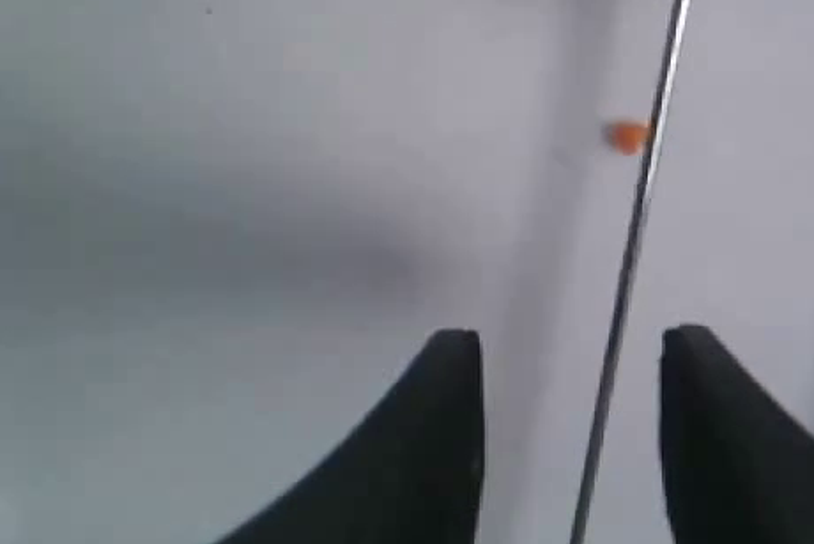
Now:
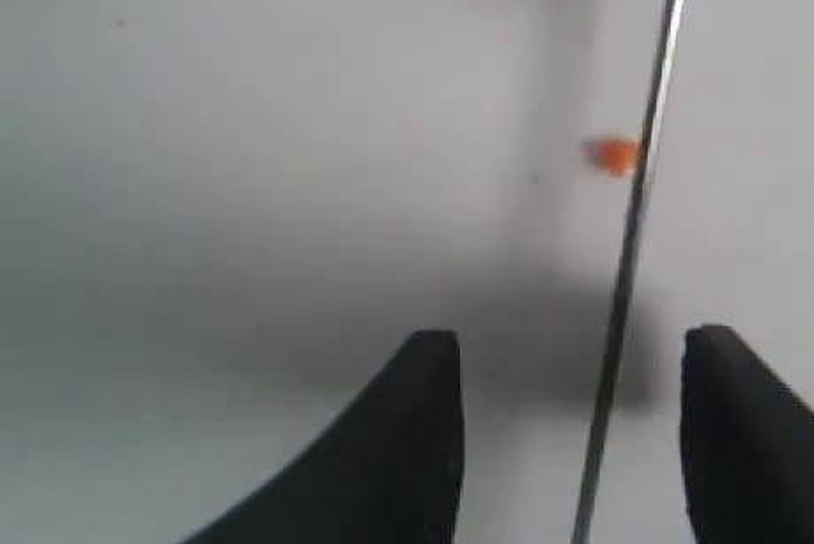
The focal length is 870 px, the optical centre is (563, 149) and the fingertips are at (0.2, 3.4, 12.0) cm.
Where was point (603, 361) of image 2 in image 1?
[607, 347]
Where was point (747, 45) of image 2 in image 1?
[743, 44]
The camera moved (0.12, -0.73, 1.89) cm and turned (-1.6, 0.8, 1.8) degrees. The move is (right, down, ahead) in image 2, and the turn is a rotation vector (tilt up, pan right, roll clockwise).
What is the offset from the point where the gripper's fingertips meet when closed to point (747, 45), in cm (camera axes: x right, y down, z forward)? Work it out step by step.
Same point in image 1: (743, 44)
Lens distortion: small
Corrected for the turn = (743, 44) rotated by (1.6, -0.8, -1.8) degrees = (727, 14)
Disparity in y = 14 - 45 = -31 px
Pixels from centre = 14 - 149 = -135 px
Depth = (focal length * move down - pixels from centre * move ahead) / disparity = (870 * (-0.73) - (-135) * 1.89) / (-31) = (-635.1 - (-255.15)) / (-31) = -379.95 / (-31) = 12.3 cm
Right of the camera = (x - centre x) * depth / focal length = (747 - 563) * 12.3 / 870 = 2.6 cm
Down from the camera = (y - centre y) * depth / focal length = (45 - 149) * 12.3 / 870 = -1.5 cm
Offset = (right, down, depth) - fingertips = (2.6, -1.5, 12.3) - (0.2, 3.4, 12.0) = (2.4, -4.9, 0.3) cm
Is that point where the fingertips would close? no
